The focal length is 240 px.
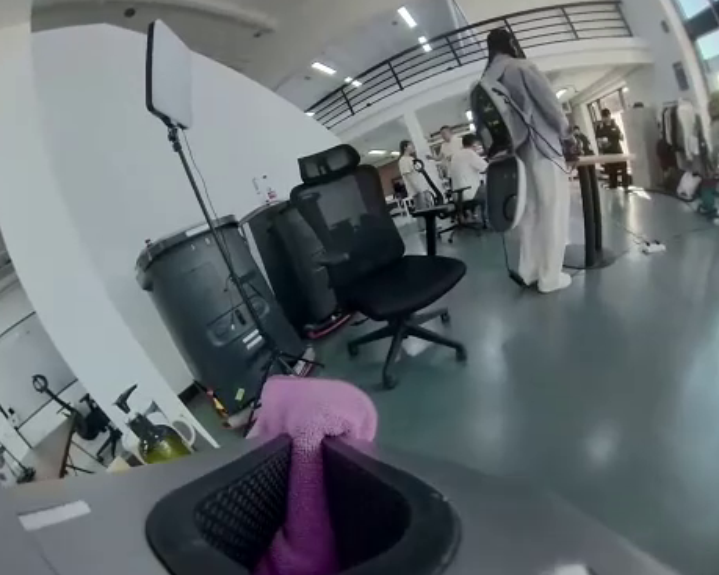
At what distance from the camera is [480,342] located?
1208mm

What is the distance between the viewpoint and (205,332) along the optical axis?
0.928 m

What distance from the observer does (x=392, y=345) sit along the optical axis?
1.193 metres

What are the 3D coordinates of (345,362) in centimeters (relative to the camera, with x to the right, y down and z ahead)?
(-7.4, 44.1, 134.8)

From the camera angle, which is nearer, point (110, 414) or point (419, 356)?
point (110, 414)

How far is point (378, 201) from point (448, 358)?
2.929 feet

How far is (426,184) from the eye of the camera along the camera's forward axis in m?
3.252

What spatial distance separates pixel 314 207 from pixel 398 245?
1.634ft

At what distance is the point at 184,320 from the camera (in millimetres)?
880

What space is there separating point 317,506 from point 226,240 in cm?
115.4

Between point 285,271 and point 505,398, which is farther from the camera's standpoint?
point 285,271

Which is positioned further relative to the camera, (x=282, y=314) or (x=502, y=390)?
(x=282, y=314)

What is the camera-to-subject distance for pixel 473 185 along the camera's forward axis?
2.820 meters

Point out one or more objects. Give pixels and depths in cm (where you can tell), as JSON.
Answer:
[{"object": "cloth", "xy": [301, 505]}, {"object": "office chair", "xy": [375, 263], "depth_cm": 127.2}]

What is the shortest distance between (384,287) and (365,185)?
1.899 feet

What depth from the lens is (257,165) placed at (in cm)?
179.2

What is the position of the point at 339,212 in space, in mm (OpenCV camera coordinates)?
(-98, -393, 1226)

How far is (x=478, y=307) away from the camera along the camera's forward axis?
1497 millimetres
